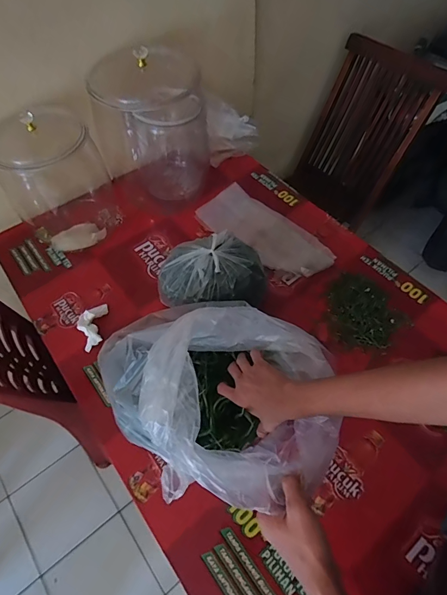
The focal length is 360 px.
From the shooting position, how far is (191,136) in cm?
106.5

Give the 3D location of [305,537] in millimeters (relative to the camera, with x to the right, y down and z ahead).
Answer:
(91, 268, 406)

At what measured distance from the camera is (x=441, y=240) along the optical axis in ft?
5.856

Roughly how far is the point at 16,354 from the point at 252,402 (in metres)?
0.774

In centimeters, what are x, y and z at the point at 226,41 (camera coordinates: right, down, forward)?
(0.9, -81.4, 115.6)

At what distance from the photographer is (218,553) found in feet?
2.033

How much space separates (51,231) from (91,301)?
266 mm

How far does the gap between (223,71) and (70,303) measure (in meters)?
0.914

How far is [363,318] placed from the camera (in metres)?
0.840

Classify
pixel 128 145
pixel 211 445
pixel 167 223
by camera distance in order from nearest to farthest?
pixel 211 445
pixel 128 145
pixel 167 223

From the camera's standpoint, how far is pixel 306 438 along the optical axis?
1.703 feet

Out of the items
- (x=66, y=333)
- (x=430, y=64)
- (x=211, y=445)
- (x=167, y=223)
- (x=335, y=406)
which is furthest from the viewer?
(x=430, y=64)

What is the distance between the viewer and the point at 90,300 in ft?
3.003

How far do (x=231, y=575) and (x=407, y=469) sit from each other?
1.204ft

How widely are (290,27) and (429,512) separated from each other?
1.726m

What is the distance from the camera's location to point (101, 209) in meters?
1.089

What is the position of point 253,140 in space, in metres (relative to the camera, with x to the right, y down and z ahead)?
(0.097, -0.507, 1.172)

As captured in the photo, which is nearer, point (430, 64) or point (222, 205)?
point (222, 205)

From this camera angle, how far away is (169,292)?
80.4 cm

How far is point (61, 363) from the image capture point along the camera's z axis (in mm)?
807

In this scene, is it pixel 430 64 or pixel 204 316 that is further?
pixel 430 64

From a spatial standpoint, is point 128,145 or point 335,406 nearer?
point 335,406

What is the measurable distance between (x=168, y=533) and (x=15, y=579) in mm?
1028
